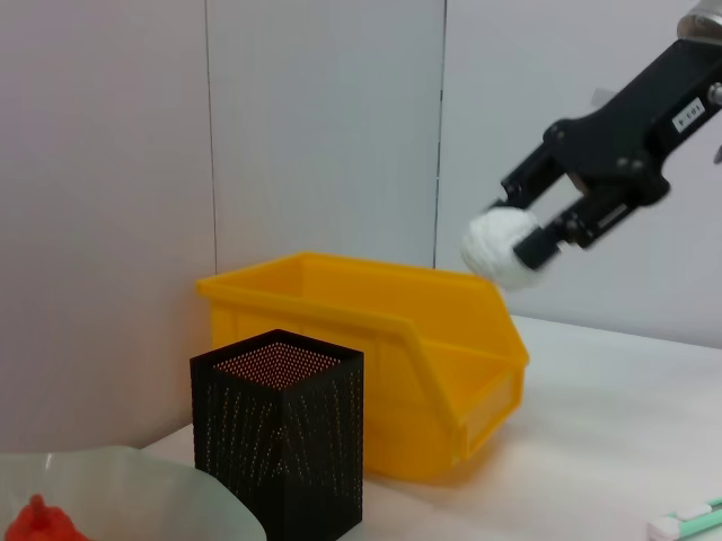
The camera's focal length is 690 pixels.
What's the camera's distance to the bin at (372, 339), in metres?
0.448 metres
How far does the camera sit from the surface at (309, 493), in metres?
0.377 metres
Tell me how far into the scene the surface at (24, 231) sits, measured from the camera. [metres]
0.426 metres
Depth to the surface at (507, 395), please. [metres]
0.515 metres
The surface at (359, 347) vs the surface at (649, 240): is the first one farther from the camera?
no
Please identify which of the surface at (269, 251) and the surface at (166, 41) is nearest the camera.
the surface at (166, 41)
